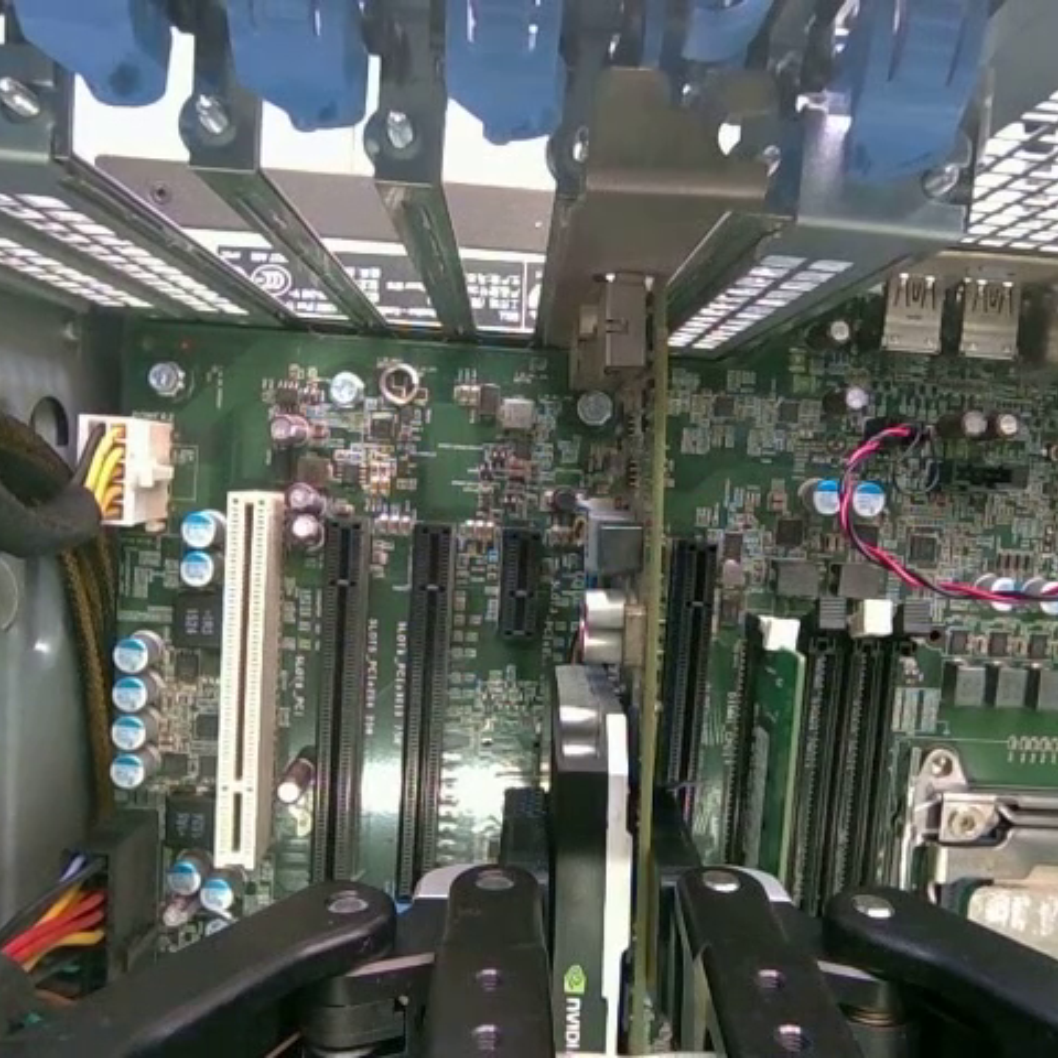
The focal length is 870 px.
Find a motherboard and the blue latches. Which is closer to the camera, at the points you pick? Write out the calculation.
Motherboard: pixel (441, 439), depth ≈ 20.7 cm
Blue latches: pixel (325, 56), depth ≈ 8.4 cm
Comparison: 8.4 < 20.7
Closer to the camera: blue latches
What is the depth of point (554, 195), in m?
0.100
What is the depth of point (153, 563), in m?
0.205
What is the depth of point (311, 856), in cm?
21.0
